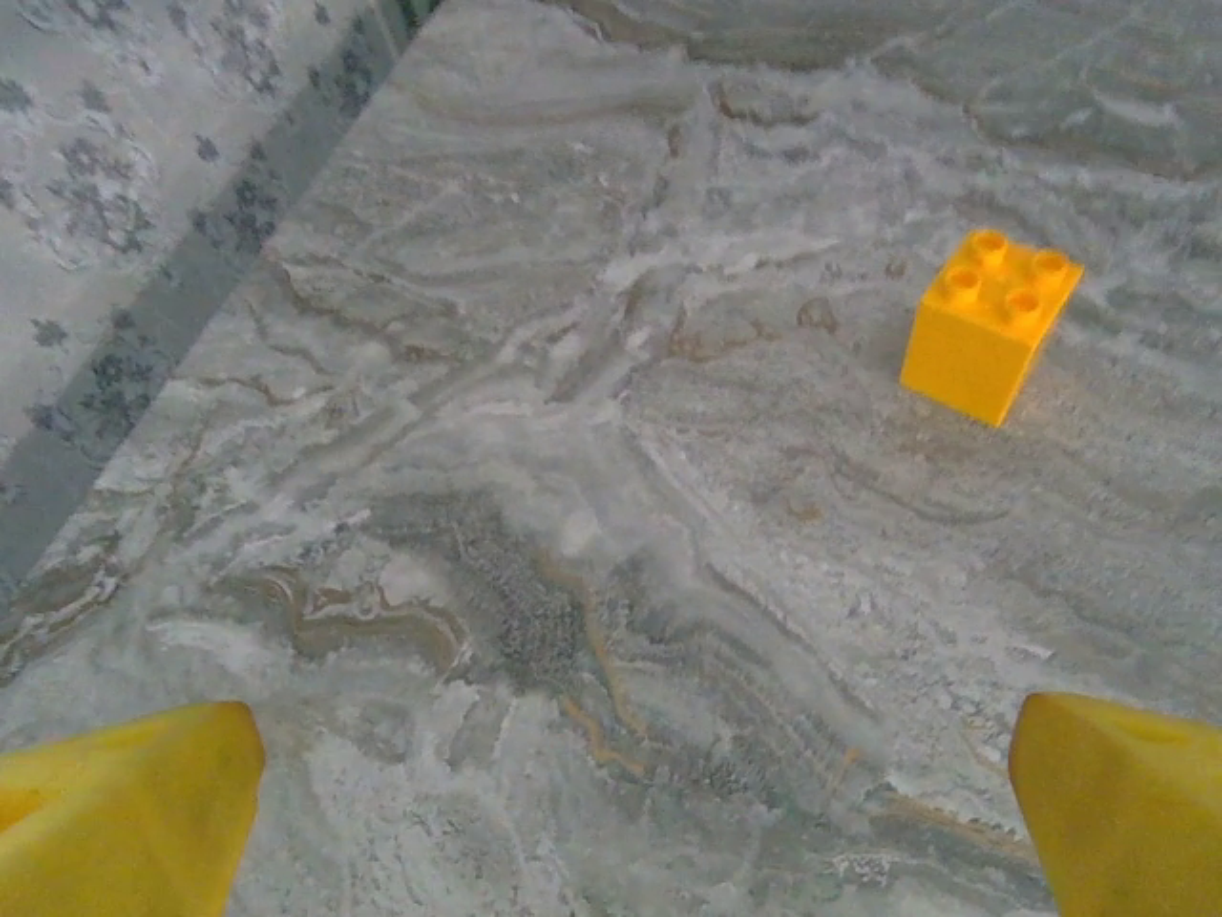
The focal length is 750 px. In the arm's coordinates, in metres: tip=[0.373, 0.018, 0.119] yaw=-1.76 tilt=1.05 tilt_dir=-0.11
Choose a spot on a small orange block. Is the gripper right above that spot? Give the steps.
Small orange block: at (990, 325)
Spot straight below the gripper: (689, 850)
Gap right in the picture: about 0.088 m
Gap up in the picture: about 0.117 m
Picture right, in the arm's axes = (cos(yaw), sin(yaw)) = (cos(-1.76), sin(-1.76)) = (-0.188, -0.982)
Picture up, in the arm's axes = (-sin(yaw), cos(yaw)) = (0.982, -0.188)
Move = gap right * picture right + gap up * picture up = 0.088 * (-0.188, -0.982) + 0.117 * (0.982, -0.188) = (0.098, -0.108) m
Goal = tip + move = (0.373, 0.018) + (0.098, -0.108) = (0.471, -0.090) m
Distance to move = sqrt(0.098^2 + (-0.108)^2) = 0.146 m
Lined up (within 0.02 m)? 0.146 >= 0.02, so no
